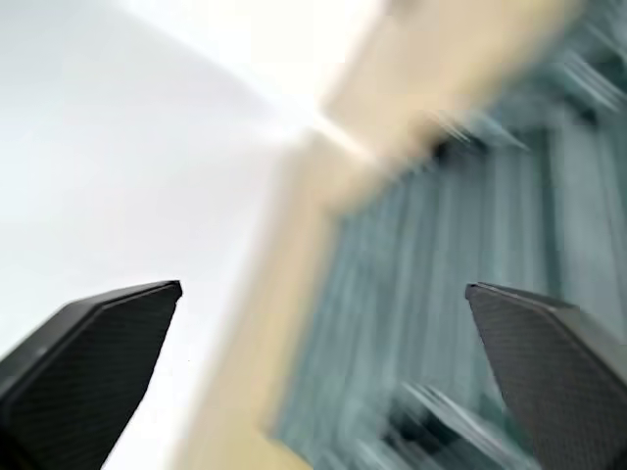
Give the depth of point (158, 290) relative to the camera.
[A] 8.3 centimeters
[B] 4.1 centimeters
A
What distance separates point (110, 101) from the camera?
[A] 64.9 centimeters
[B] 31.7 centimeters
A
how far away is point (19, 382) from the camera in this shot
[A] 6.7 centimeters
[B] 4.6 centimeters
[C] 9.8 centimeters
B
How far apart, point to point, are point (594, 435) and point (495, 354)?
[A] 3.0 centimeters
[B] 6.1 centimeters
A
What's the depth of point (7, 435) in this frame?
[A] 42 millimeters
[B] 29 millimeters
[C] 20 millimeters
A
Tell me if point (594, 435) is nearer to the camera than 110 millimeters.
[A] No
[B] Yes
B
